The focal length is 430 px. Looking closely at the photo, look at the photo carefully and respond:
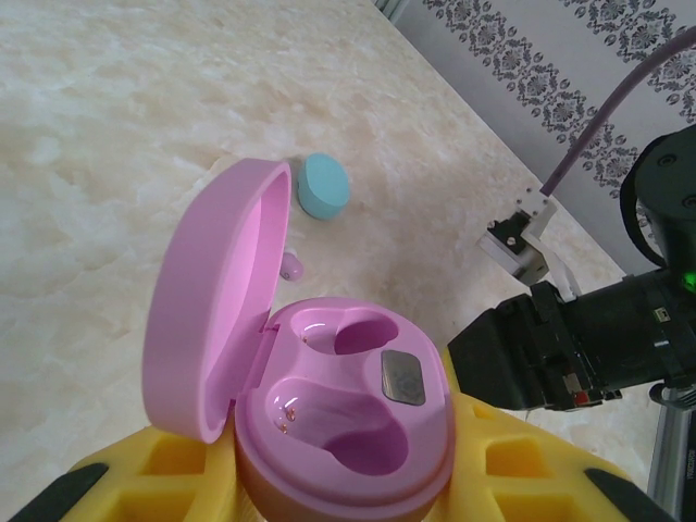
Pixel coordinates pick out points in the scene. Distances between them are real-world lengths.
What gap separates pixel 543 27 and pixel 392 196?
44.3 centimetres

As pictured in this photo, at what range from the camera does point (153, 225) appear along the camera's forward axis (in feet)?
0.926

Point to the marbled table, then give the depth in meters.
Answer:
[109,110], 0.317 meters

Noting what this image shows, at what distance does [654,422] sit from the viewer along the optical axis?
44.7 centimetres

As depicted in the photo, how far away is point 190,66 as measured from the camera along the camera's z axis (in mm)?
392

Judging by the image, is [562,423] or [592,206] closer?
[562,423]

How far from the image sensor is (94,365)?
22.0 centimetres

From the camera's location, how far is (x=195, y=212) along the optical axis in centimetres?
6.4

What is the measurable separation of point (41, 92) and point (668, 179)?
1.230 ft

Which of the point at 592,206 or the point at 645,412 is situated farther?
the point at 592,206

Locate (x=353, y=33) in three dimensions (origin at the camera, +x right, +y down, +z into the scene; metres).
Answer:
(0.019, -0.335, 0.615)

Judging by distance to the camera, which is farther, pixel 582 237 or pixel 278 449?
pixel 582 237

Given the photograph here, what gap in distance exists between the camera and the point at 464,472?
0.204 feet

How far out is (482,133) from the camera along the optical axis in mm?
643

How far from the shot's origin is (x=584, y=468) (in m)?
0.062

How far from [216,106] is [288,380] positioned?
356mm

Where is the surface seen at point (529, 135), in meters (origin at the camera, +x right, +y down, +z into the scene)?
(0.315, -0.216, 0.711)

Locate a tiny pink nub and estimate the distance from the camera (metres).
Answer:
[290, 263], 0.306 metres

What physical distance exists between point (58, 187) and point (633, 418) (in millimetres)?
544
